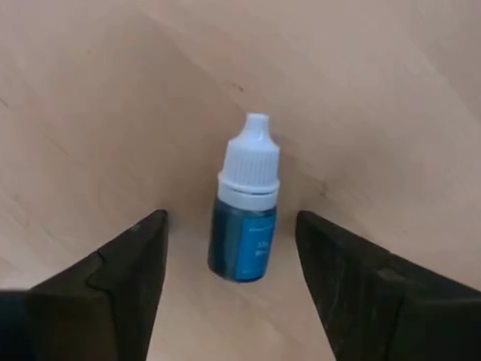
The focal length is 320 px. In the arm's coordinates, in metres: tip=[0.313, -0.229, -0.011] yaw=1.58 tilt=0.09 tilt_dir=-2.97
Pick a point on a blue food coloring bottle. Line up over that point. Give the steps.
Blue food coloring bottle: pixel (244, 221)
Going straight down, the gripper lands at: (230, 233)
Gap right in the image ≈ 0.002 m
Gap up in the image ≈ 0.012 m
Image right, in the arm's axes = (cos(yaw), sin(yaw)) = (cos(1.58), sin(1.58)) = (-0.009, 1.000)
Image up, in the arm's axes = (-sin(yaw), cos(yaw)) = (-1.000, -0.009)
Move = gap right · image right + gap up · image up = 0.002 · (-0.009, 1.000) + 0.012 · (-1.000, -0.009) = (-0.012, 0.002) m
Target = tip + move = (0.313, -0.229) + (-0.012, 0.002) = (0.301, -0.227) m
Distance to move = √((-0.012)² + 0.002²) = 0.012 m
Lined up before the move (within 0.02 m)? 0.012 < 0.02, so yes
